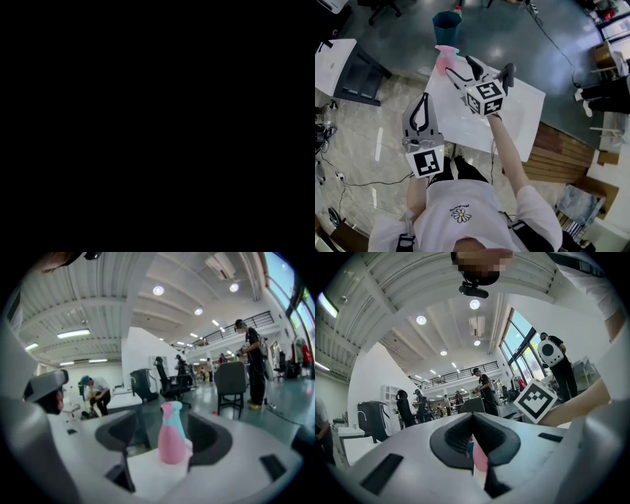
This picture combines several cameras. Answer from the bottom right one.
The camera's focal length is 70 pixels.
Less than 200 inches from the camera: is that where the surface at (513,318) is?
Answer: yes
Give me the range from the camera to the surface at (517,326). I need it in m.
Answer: approximately 3.028 metres
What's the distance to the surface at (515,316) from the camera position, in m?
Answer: approximately 2.823 metres
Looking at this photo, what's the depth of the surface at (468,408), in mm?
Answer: approximately 1139 millimetres
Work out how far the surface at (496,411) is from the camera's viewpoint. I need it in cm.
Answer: approximately 177.6 centimetres
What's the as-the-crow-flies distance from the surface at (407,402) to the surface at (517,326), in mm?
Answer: approximately 4976 millimetres
